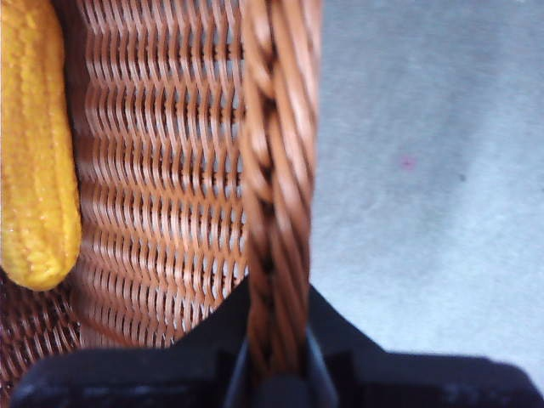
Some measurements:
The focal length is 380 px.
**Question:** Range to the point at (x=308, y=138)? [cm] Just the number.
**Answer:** 7.8

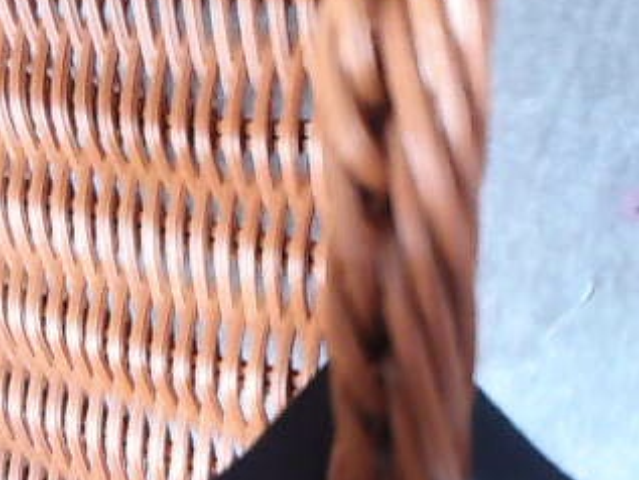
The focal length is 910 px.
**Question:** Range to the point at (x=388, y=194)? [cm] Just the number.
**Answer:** 8.1

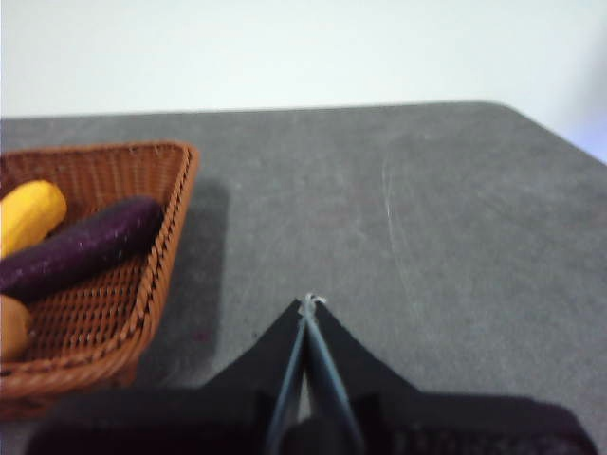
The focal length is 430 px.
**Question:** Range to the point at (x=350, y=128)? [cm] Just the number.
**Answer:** 64.0

